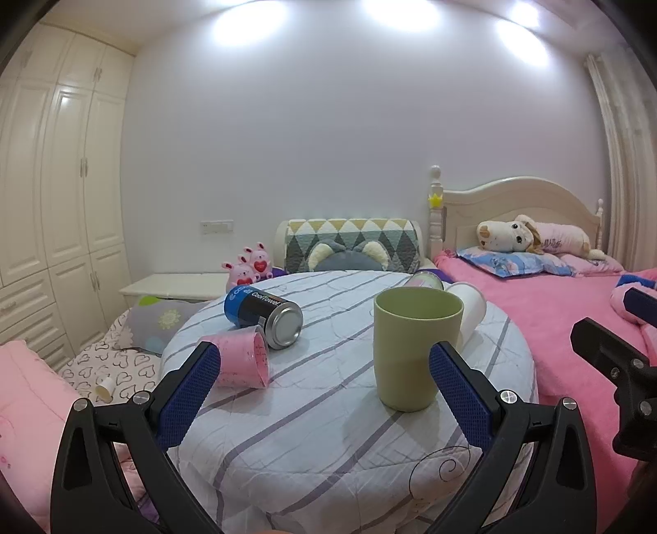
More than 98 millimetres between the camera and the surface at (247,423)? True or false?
True
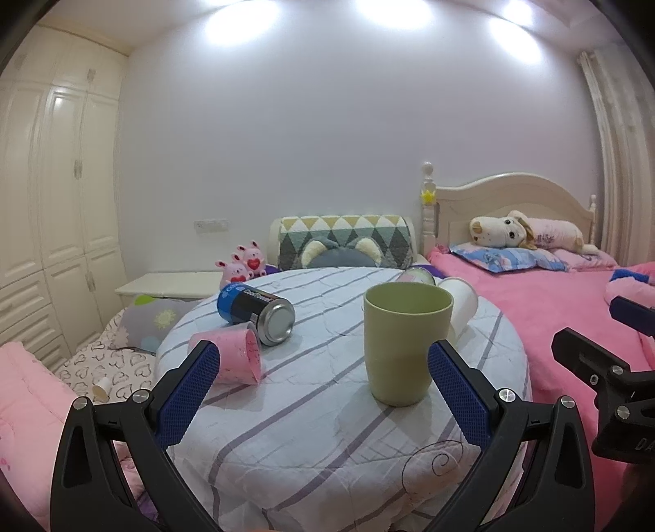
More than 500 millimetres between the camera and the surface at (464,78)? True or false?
True
